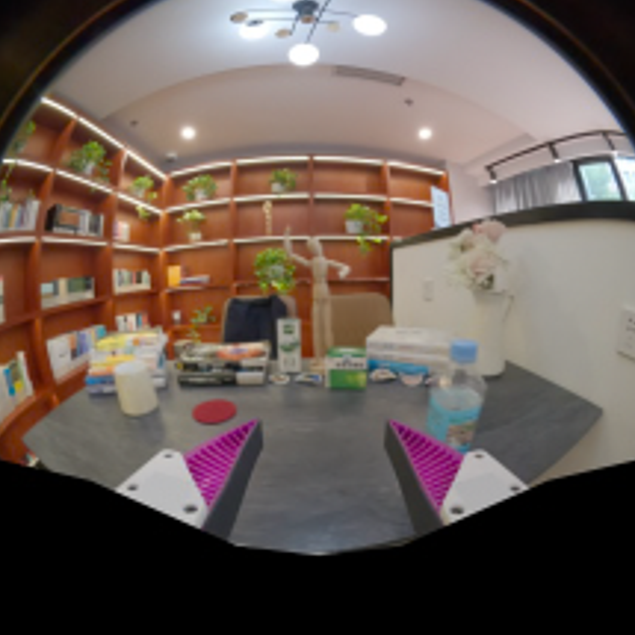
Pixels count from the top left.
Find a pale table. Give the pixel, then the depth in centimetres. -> I can't spot any pale table.
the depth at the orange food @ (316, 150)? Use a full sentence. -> I don't see the orange food anywhere in the frame.
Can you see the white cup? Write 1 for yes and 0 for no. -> 1
